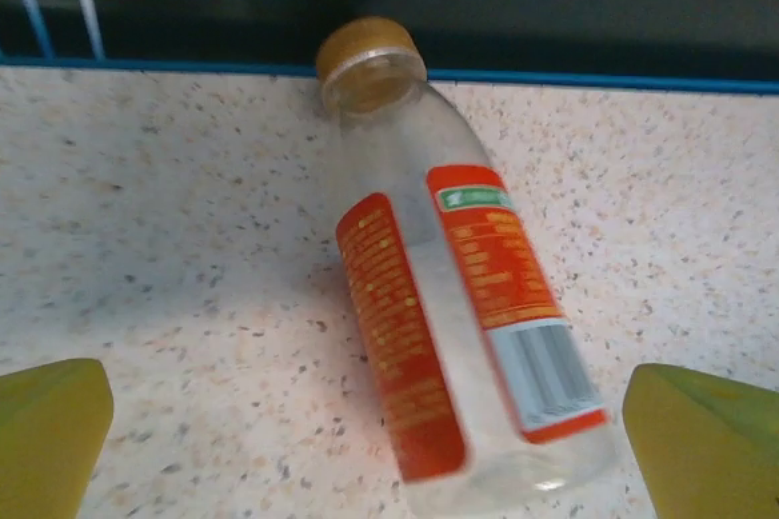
Quick one: gripper-relative move to the blue strip at pixel 599,82, all three components, in cm? Positive means right and down and forward.
Answer:
+12.6, -0.1, +21.5
